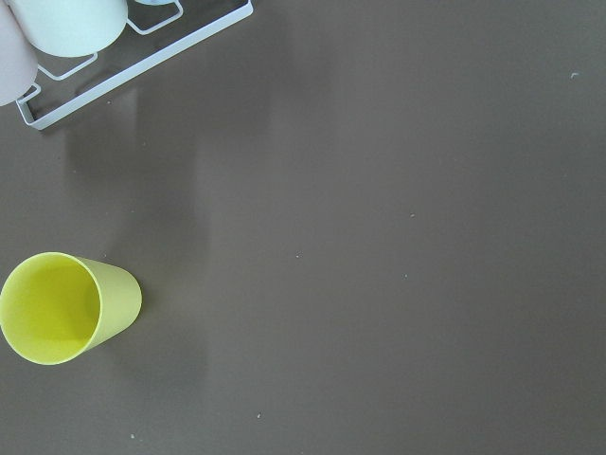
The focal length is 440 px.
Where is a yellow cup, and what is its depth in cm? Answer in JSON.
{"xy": [65, 307], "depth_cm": 36.0}
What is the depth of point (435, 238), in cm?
36.3
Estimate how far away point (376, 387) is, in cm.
35.7
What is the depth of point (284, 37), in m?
0.391
